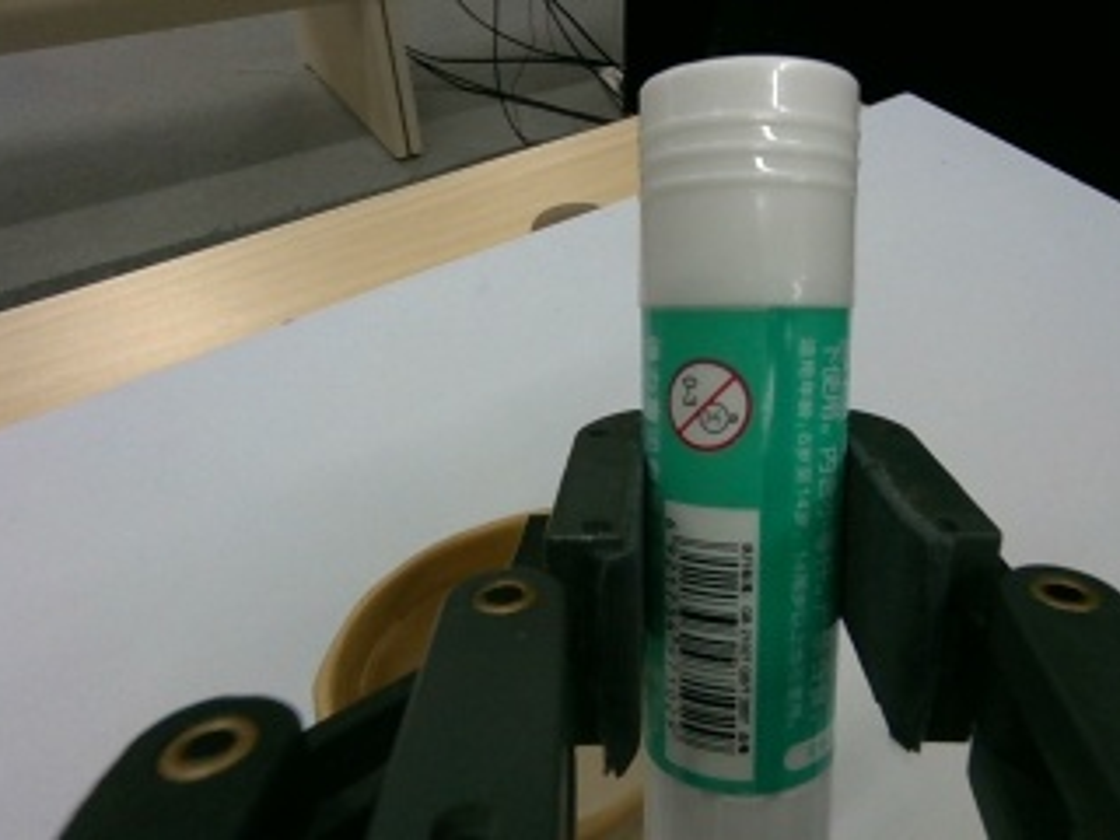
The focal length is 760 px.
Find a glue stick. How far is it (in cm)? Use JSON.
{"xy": [743, 117], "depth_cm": 7.2}
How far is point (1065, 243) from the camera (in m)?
0.39
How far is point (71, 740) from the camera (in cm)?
19.6
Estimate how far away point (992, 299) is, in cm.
34.9
